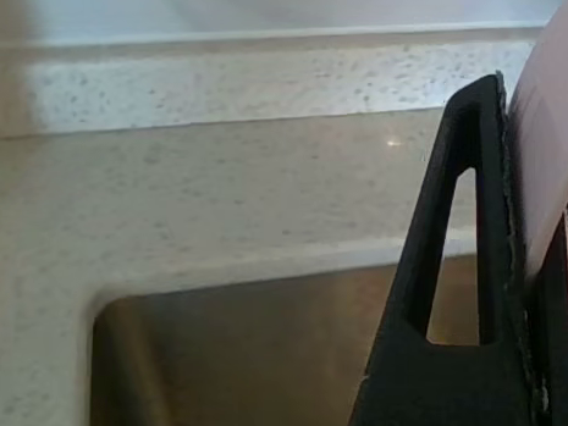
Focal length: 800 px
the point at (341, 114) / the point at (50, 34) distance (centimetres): 15.2
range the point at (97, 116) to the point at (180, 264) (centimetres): 10.2
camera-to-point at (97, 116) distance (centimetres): 42.2
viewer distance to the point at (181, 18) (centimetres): 39.6
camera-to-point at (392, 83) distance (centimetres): 43.2
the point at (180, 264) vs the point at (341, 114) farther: point at (341, 114)
